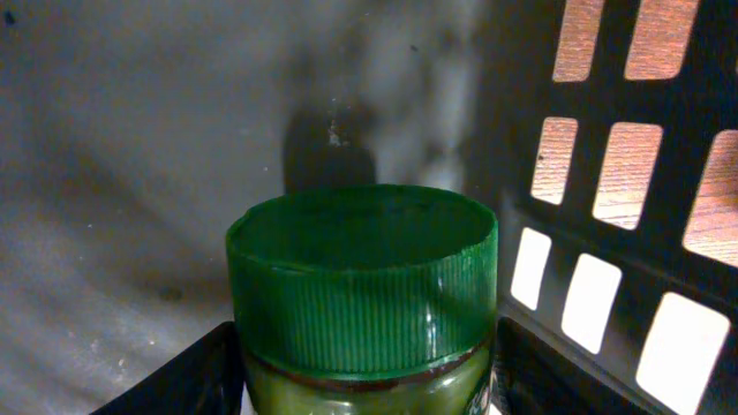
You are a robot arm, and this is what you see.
<question>How far does the surface at <157, 377> lie from the point of view of this shot?</question>
<answer>6.6 centimetres</answer>
<question>How much further from the lens than the surface at <302, 309> is the surface at <53, 62>?</question>
<answer>2.9 centimetres</answer>
<question>Roughly how far is the surface at <210, 173> from the surface at <27, 122> in the actual scene?</question>
<answer>4.7 centimetres</answer>
<question>I want to know how far the surface at <157, 377> is from the surface at <32, 287>.</question>
<answer>7.8 centimetres</answer>
<question>What's the camera depth reading for the surface at <210, 173>?</question>
<answer>11.5 centimetres</answer>
<question>Could you tell me how far apart the surface at <302, 309> and the surface at <53, 62> really are?</question>
<answer>9.5 centimetres</answer>
<question>Work out how far the surface at <27, 122> is from the camera's viewpoint.</question>
<answer>9.9 centimetres</answer>
<question>The surface at <459, 48> is how far from the camera?</question>
<answer>12.2 centimetres</answer>
